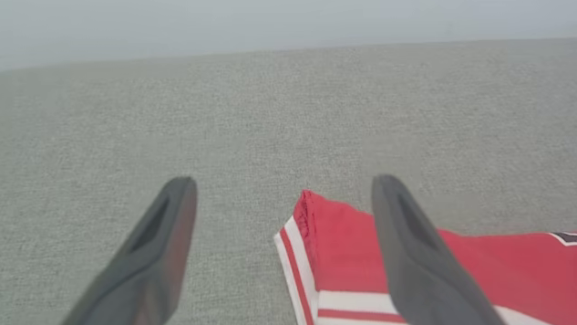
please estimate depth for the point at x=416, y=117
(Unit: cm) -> 35.9 centimeters
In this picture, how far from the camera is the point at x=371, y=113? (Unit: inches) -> 14.4 inches
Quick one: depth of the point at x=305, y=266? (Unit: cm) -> 25.3 centimeters
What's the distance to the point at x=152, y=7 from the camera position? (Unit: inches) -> 23.2 inches
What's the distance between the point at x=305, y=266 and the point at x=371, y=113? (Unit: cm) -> 16.0 centimeters
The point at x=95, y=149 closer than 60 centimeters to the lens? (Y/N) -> Y
